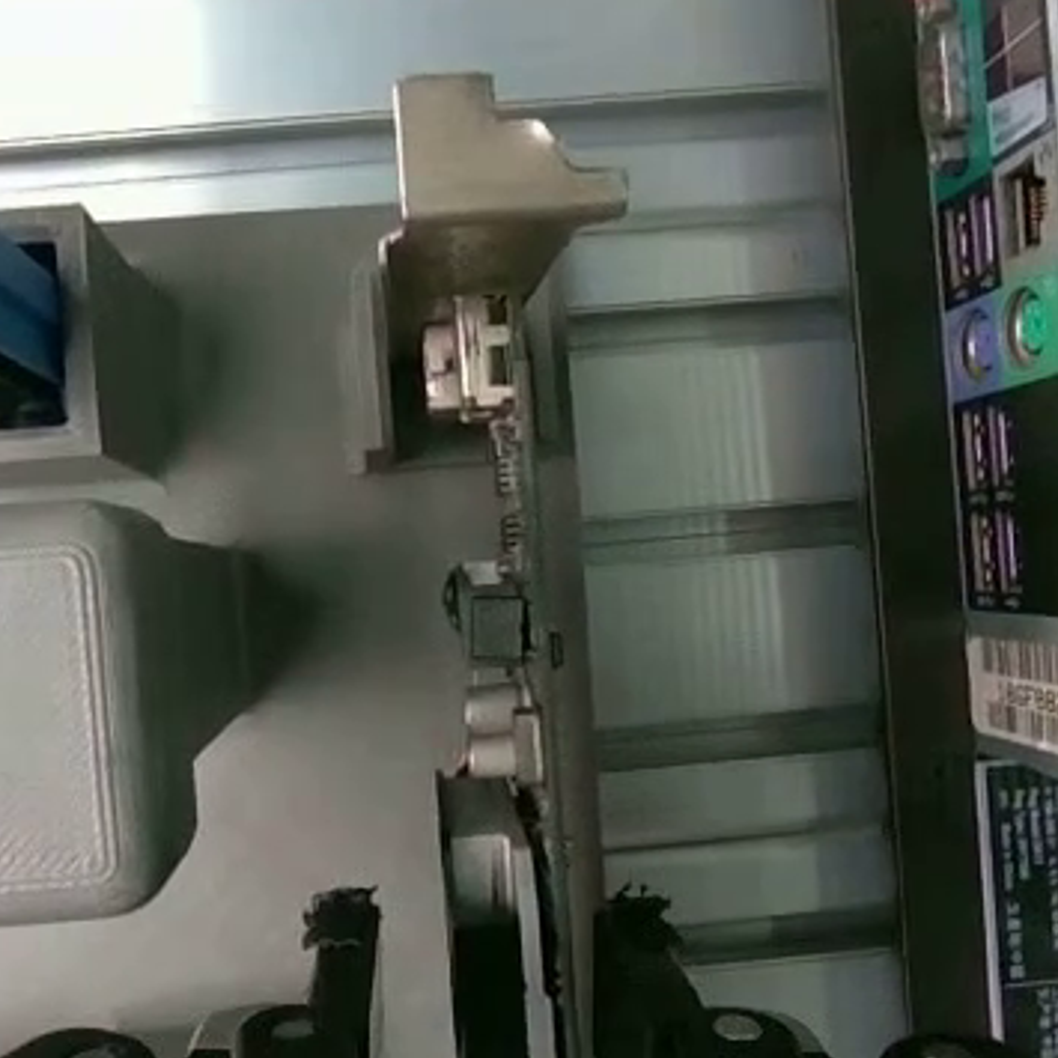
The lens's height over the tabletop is 9 inches.
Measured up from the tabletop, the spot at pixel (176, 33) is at 0 inches.
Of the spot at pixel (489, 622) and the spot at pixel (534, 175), the spot at pixel (534, 175) is higher.
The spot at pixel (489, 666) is 3 inches above the tabletop.
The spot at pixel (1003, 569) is 1 inch above the tabletop.
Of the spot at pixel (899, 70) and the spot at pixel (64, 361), the spot at pixel (899, 70) is lower.
